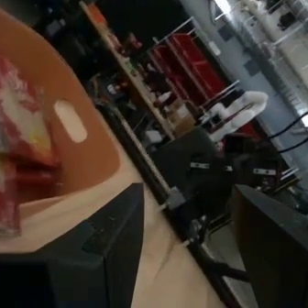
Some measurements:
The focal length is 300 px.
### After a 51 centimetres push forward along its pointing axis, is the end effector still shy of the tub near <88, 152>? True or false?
False.

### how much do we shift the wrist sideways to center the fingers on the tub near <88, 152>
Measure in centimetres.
9.9 centimetres left.

